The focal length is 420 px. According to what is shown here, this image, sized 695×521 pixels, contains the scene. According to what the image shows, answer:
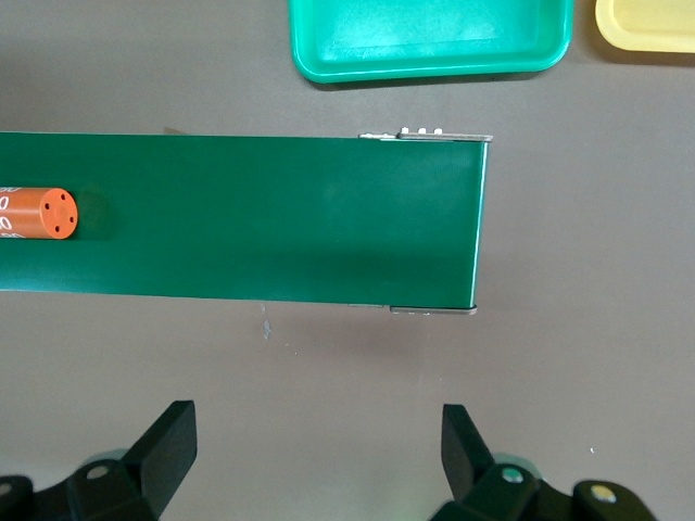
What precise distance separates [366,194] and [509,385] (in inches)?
11.22

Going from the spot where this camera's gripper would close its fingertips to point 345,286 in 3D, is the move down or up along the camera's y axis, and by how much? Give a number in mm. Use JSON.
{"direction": "up", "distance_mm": 38}

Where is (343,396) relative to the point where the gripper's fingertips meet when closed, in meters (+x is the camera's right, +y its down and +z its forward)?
(0.003, 0.099, 0.330)

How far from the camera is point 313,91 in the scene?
0.418 meters

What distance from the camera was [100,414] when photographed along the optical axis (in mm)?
518

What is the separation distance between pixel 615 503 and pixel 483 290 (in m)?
0.373

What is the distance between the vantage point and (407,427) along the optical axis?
1.637 ft

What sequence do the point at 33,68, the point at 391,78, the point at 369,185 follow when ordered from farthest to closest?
the point at 33,68
the point at 391,78
the point at 369,185

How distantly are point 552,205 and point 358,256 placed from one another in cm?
21.3

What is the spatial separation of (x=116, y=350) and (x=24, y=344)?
11.5 centimetres

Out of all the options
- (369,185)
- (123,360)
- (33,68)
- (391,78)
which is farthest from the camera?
(123,360)

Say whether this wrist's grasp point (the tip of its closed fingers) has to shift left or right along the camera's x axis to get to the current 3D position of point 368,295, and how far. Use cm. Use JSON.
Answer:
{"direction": "right", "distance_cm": 2.8}

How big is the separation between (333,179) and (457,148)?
0.358 ft

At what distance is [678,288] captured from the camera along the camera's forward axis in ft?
1.453

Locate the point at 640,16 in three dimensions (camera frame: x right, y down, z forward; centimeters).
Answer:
(26.6, -22.6, 38.3)

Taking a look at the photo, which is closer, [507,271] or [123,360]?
[507,271]

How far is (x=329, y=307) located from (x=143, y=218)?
208 millimetres

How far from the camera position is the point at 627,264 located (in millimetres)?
440

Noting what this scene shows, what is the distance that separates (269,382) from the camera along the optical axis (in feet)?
1.624

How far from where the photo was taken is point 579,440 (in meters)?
0.491

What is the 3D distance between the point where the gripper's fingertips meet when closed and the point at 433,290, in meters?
0.240

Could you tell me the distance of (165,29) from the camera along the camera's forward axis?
0.412 meters

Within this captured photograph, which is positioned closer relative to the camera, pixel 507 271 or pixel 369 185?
pixel 369 185

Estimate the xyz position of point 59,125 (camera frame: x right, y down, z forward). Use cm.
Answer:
(-30.8, -14.5, 44.0)

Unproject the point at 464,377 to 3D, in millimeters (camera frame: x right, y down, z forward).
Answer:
(130, 132, 480)

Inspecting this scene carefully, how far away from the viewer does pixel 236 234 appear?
1.245 ft

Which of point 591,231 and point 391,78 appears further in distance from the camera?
point 591,231
